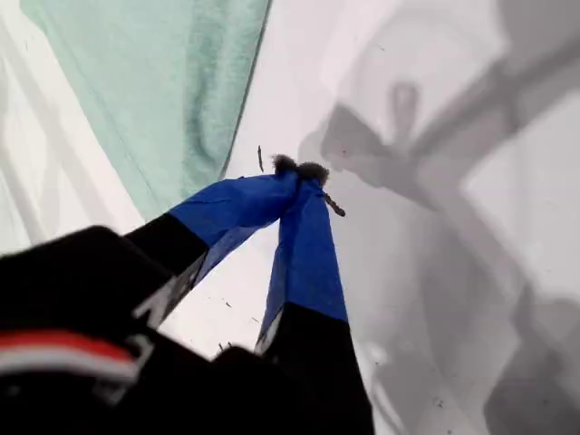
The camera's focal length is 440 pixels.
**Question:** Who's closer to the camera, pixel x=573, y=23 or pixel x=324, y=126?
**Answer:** Measured from the camera, the closer of pixel x=573, y=23 and pixel x=324, y=126 is pixel x=573, y=23.

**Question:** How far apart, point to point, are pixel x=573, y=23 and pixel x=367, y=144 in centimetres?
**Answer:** The straight-line distance between pixel x=573, y=23 and pixel x=367, y=144 is 4.9 cm.

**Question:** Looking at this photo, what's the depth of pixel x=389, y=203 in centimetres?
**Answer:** The estimated depth of pixel x=389, y=203 from the camera is 11.3 cm.

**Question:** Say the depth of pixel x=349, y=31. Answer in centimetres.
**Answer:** Pixel x=349, y=31 appears at a camera distance of 10.5 cm.

